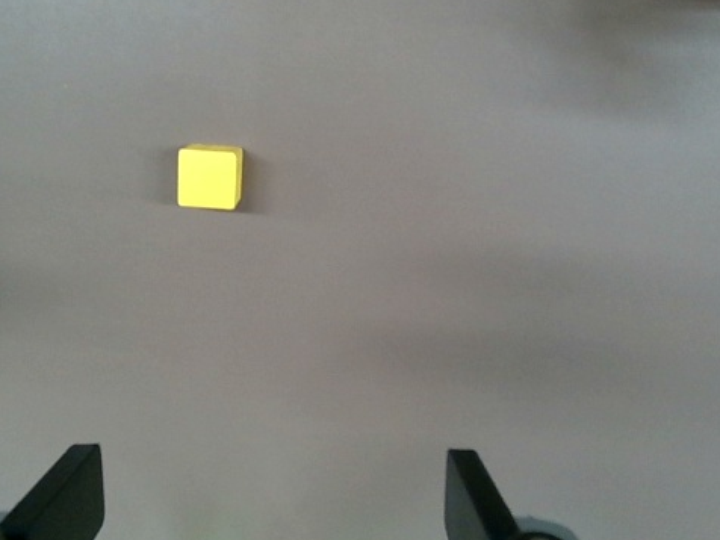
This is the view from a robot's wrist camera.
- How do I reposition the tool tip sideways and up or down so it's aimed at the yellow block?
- 7.8 cm left; 9.0 cm up
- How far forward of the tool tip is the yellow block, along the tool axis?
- 34.3 cm
